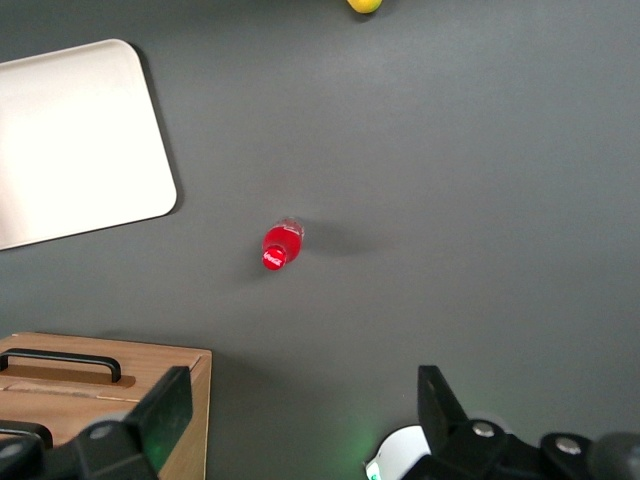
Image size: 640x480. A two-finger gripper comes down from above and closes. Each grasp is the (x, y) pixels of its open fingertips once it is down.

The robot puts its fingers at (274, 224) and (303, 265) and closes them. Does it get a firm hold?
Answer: No

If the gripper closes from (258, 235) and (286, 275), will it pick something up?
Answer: Yes

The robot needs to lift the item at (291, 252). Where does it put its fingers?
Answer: [[248, 253], [304, 244]]

